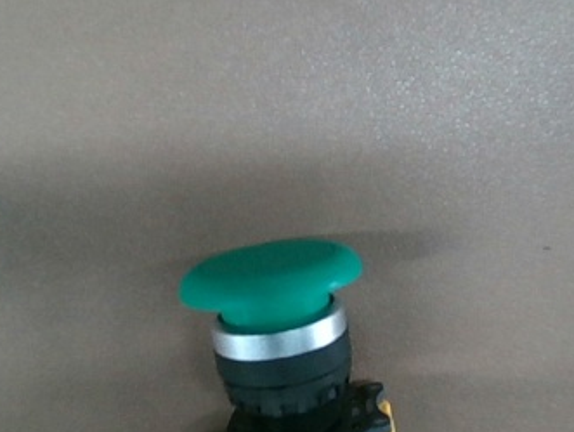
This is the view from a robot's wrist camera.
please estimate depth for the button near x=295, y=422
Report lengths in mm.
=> 140 mm.
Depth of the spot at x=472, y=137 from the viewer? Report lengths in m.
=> 0.154 m.
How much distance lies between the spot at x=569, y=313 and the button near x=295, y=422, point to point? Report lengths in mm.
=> 72 mm.
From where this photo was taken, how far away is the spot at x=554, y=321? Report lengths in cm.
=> 15.7 cm.
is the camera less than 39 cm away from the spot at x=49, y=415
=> Yes.
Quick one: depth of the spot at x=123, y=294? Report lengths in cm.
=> 16.2 cm.
